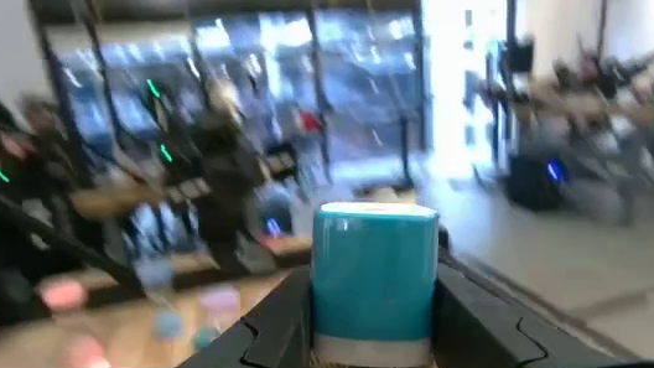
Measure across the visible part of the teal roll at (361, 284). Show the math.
True size ≈ 2.7 cm
Endpoints: (313, 283), (434, 287)
Apparent size = sqrt((434 - 313)^2 + (287 - 283)^2) = 121 px
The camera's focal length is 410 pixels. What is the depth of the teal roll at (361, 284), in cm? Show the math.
Depth = focal length * true size / apparent size = 410 * 2.7 / 121 = 9.1 cm
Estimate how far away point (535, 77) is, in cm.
383.3
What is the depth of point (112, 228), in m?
1.581
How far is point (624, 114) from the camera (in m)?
2.829
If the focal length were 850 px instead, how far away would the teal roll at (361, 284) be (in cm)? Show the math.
Depth = focal length * true size / apparent size = 850 * 2.7 / 121 = 19.0 cm
